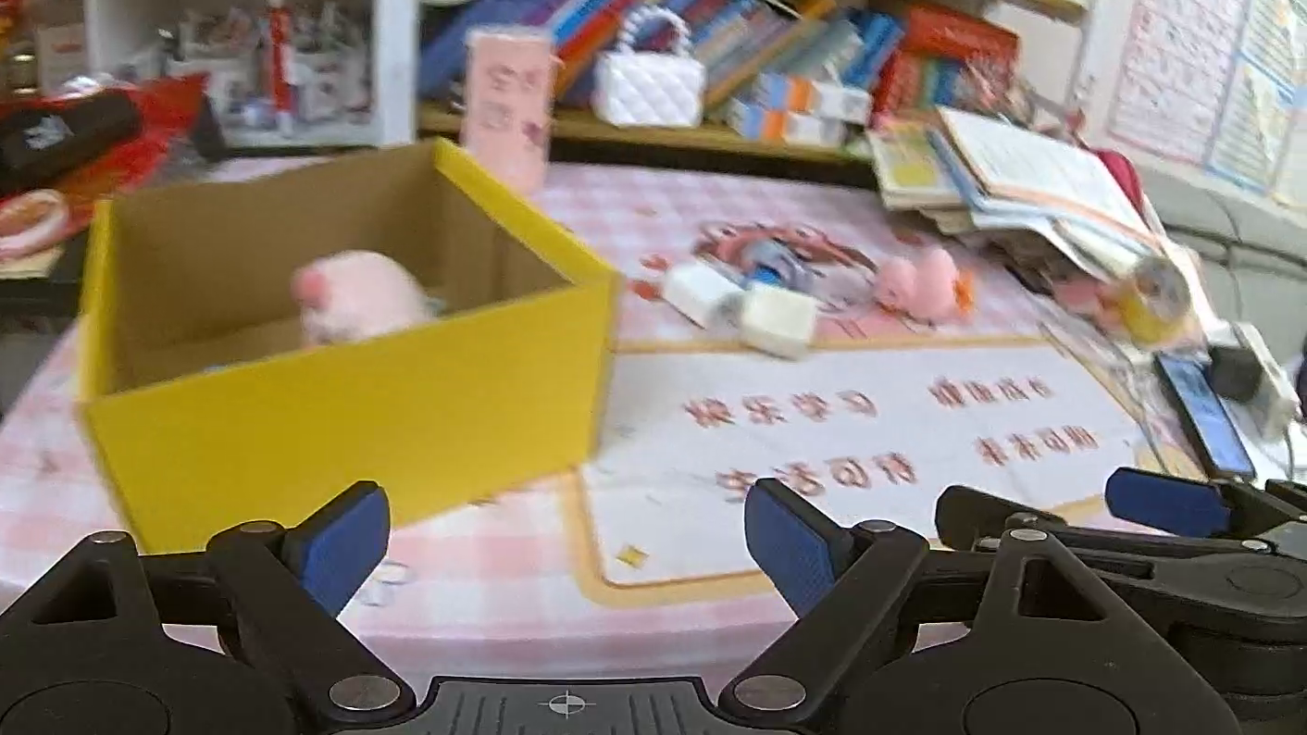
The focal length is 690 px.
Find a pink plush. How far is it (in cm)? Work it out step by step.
Position in the image: (364, 297)
Endpoints: (300, 310), (416, 280)
Apparent span = √((416 − 300)² + (310 − 280)²) = 120 px
Actual span ≈ 6.9 cm
Depth = focal length × actual span / apparent span = 690 × 6.9 / 120 = 39.7 cm
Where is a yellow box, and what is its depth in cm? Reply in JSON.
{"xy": [345, 399], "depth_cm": 26.3}
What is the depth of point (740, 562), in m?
0.324
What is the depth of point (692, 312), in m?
0.504
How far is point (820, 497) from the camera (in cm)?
36.5
